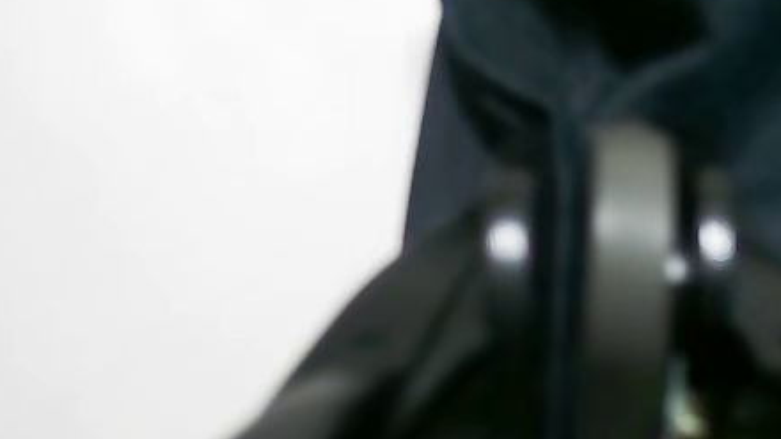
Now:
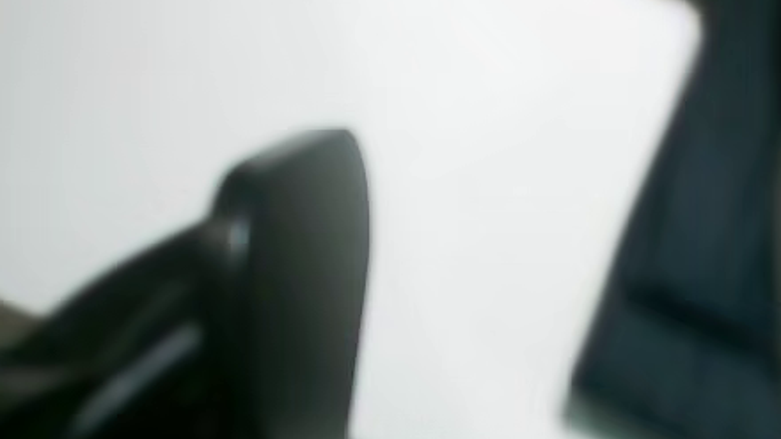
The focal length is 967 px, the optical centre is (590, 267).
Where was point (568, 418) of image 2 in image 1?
out of view
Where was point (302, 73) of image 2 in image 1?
out of view
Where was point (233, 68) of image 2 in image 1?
out of view
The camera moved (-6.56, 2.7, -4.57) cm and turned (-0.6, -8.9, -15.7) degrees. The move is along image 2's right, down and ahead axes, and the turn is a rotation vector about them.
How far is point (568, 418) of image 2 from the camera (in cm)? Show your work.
In image 1: out of view, so can't triangulate
Depth ≈ 18.9 cm
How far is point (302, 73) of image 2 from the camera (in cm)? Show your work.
In image 1: out of view, so can't triangulate
Depth ≈ 20.8 cm
